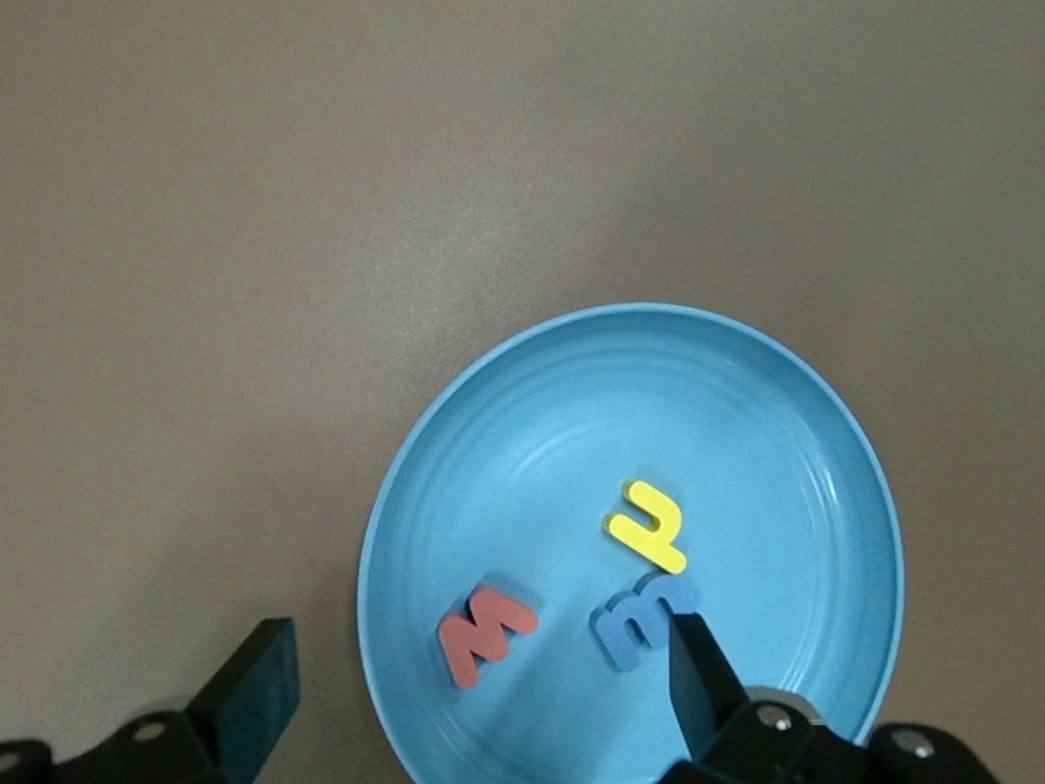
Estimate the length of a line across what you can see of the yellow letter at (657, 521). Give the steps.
Actual size ≈ 2.3 cm
Edges: (638, 552), (672, 500)
Size in pixels = √((672 - 638)² + (552 - 500)²) = 62 px
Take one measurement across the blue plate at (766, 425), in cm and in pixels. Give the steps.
Actual size ≈ 19.4 cm
Edges: (364, 543), (902, 543)
Size in pixels = 902 - 364 = 538 px
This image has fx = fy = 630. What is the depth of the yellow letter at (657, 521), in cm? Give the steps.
Distance from the camera = focal length · actual size / size in pixels = 630 · 2.3 / 62 = 23.4 cm
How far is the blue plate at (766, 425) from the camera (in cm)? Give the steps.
Distance from the camera = focal length · actual size / size in pixels = 630 · 19.4 / 538 = 22.7 cm
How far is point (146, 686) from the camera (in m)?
0.21
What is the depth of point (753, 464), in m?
0.25
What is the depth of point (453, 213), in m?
0.24
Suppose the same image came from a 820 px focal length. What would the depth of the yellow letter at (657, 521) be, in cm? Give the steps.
Distance from the camera = focal length · actual size / size in pixels = 820 · 2.3 / 62 = 30.4 cm
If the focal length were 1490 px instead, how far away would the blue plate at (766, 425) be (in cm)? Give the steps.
Distance from the camera = focal length · actual size / size in pixels = 1490 · 19.4 / 538 = 53.7 cm
